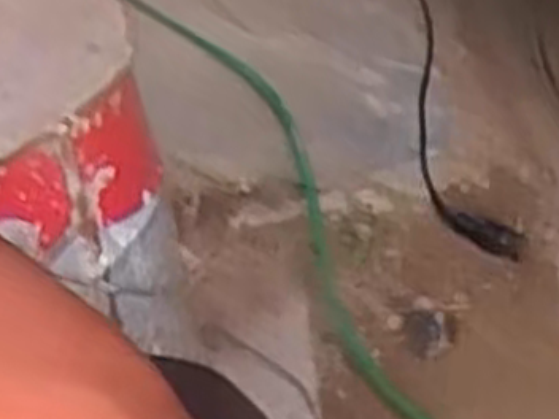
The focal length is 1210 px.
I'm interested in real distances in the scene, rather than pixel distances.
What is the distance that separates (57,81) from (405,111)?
0.558 m

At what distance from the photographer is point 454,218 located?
1069 mm

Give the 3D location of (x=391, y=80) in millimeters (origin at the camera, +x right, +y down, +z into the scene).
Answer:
(112, -129, 1203)

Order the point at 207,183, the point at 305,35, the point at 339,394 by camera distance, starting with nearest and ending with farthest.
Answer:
the point at 339,394 < the point at 207,183 < the point at 305,35

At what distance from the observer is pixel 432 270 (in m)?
1.042

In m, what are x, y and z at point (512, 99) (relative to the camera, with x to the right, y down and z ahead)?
(0.226, -0.107, 1.162)

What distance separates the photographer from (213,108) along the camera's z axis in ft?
3.661

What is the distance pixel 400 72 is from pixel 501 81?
101 mm

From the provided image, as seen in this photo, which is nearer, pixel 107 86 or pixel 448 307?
pixel 107 86

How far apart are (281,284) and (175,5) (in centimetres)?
40.3

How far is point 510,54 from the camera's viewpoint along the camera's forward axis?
47.55 inches

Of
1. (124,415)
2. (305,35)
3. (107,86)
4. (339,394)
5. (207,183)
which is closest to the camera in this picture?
(124,415)

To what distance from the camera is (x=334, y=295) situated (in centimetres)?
102.6

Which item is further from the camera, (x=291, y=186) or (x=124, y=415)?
(x=291, y=186)

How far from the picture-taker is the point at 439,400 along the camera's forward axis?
3.142 ft

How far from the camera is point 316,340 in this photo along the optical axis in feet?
3.243

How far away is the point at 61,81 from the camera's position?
0.664 meters

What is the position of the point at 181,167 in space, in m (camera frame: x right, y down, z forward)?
(-0.085, -0.037, 1.067)

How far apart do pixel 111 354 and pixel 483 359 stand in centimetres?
60.4

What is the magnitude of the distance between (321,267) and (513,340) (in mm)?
177

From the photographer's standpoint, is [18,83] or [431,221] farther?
[431,221]

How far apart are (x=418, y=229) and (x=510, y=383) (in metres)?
0.179

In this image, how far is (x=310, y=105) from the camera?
3.711ft
